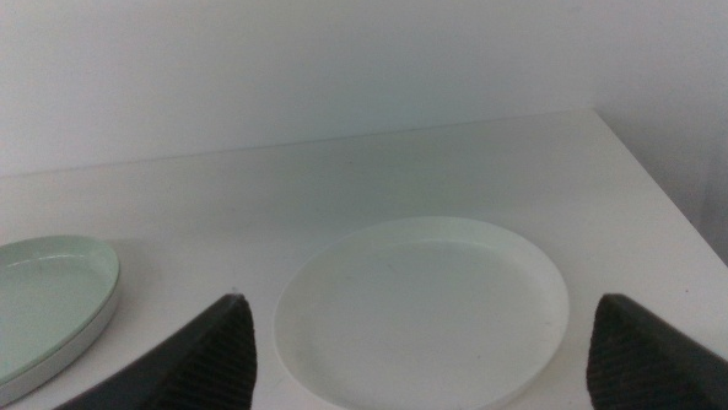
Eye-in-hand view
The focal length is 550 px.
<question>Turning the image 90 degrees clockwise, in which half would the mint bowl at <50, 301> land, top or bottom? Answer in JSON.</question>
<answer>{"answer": "top"}</answer>
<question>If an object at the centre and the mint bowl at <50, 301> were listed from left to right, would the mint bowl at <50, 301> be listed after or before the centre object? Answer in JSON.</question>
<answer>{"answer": "before"}</answer>
